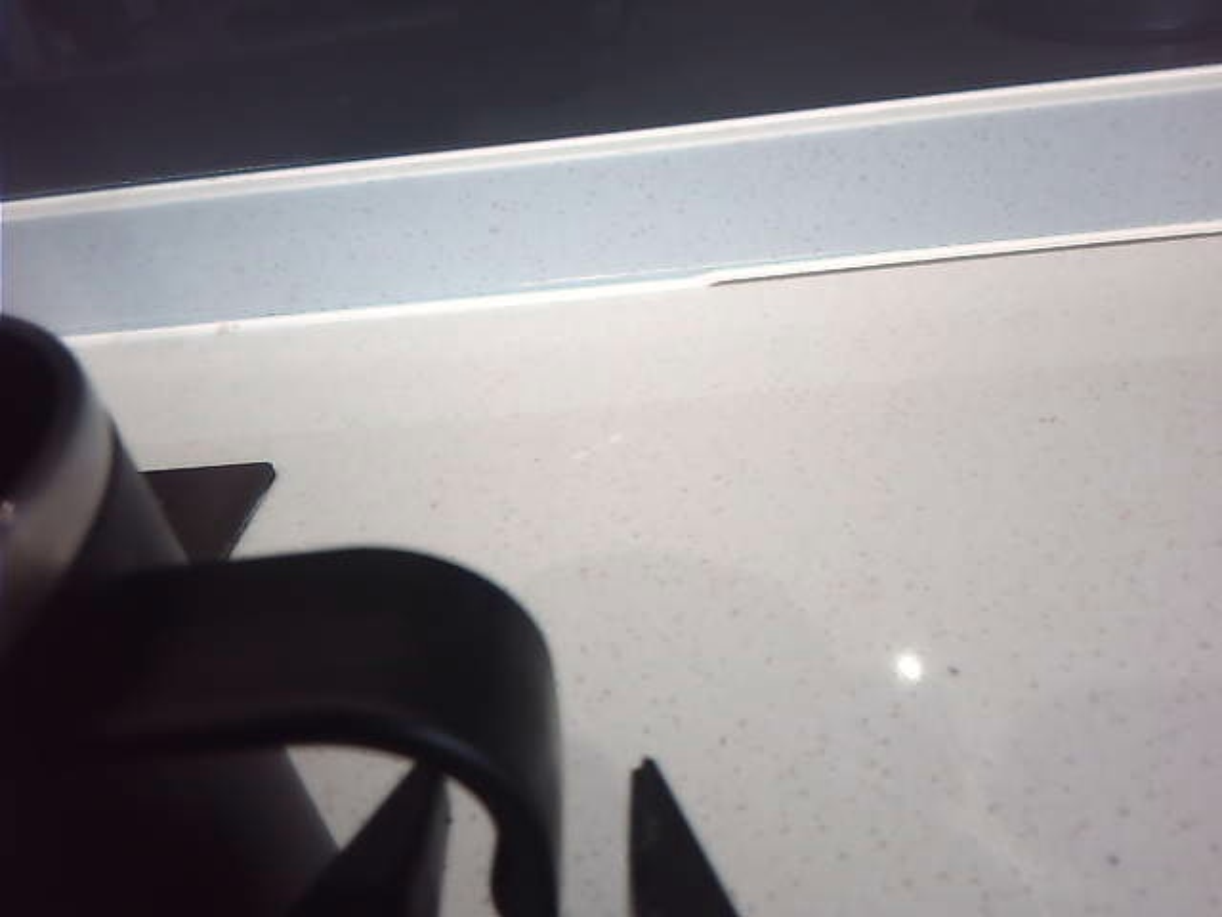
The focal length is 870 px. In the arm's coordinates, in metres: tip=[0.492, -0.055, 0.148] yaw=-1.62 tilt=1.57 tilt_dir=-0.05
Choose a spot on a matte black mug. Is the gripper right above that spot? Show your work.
Matte black mug: pixel (163, 677)
Where the gripper would land: below the picture
Gap right in the picture ≈ -0.019 m
Gap up in the picture ≈ -0.019 m, after correcting for the viewing angle (in raw pixels, the point is above the landing spot)
Picture right, in the arm's axes = (cos(yaw), sin(yaw)) = (cos(-1.62), sin(-1.62)) = (-0.049, -0.999)
Picture up, in the arm's axes = (-sin(yaw), cos(yaw)) = (0.999, -0.049)
Move = gap right * picture right + gap up * picture up = -0.019 * (-0.049, -0.999) + (-0.019) * (0.999, -0.049) = (-0.018, 0.020) m
Goal = tip + move = (0.492, -0.055) + (-0.018, 0.020) = (0.474, -0.035) m
Length of the move = sqrt((-0.018)^2 + 0.020^2) = 0.027 m
Lined up (within 0.02 m)? 0.027 >= 0.02, so no
